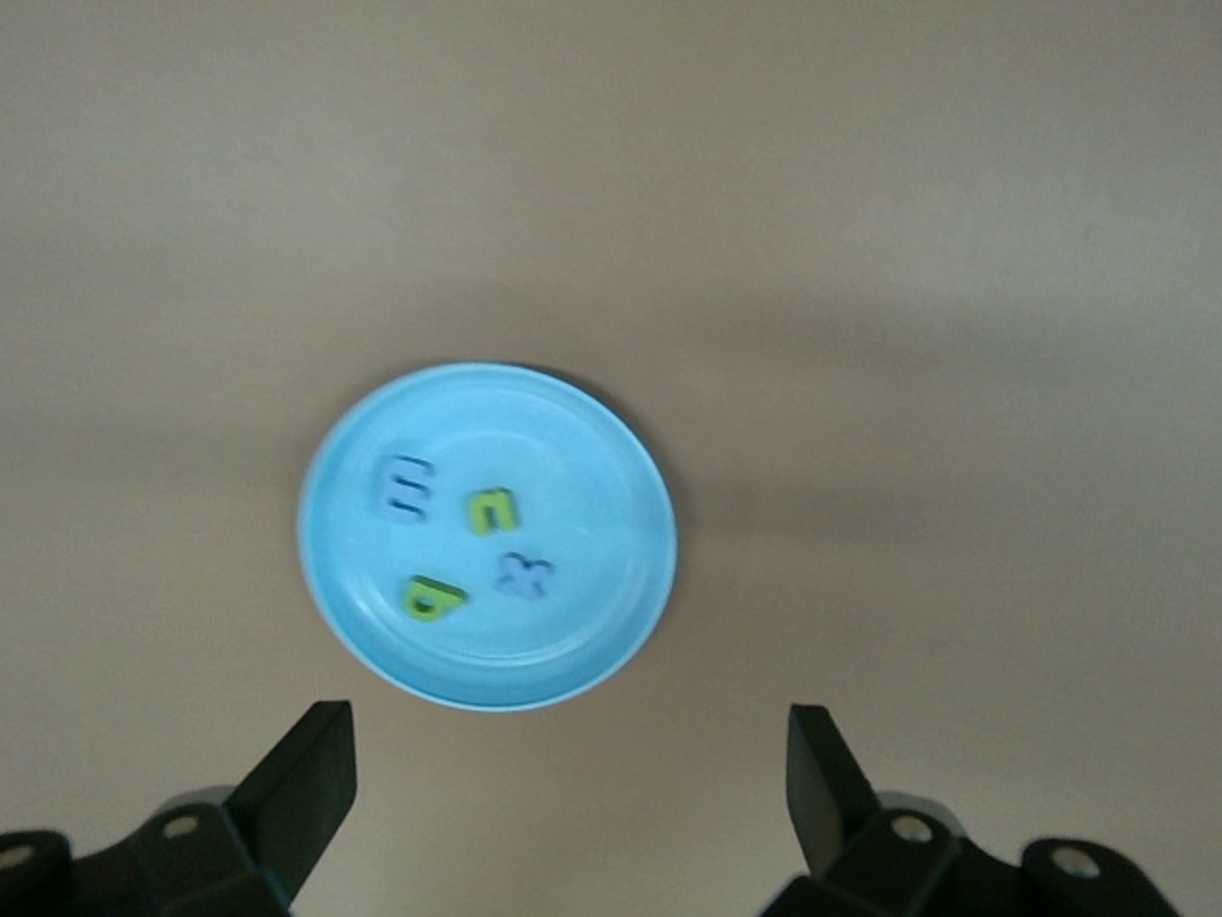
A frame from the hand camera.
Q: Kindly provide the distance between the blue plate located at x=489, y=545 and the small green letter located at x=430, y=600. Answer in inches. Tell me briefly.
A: It comes to 2.0 inches.
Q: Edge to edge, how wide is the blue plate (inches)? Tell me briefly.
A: I'd put it at 7.9 inches.
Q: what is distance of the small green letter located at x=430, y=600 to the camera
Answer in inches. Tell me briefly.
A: Depth: 16.8 inches.
